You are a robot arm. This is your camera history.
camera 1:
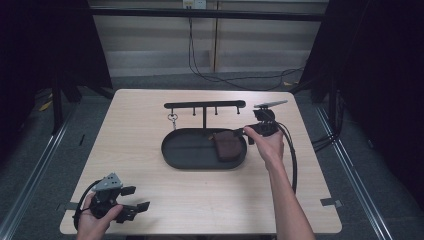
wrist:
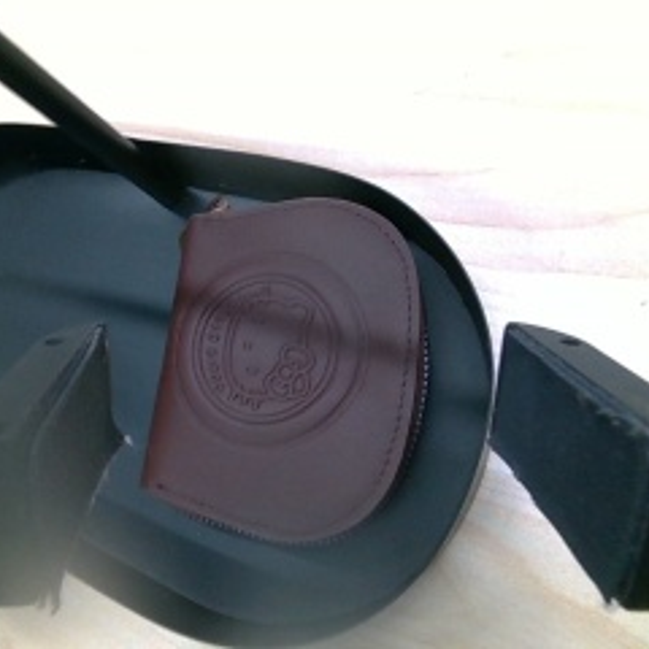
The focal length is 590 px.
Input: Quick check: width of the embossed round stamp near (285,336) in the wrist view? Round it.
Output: 5 centimetres
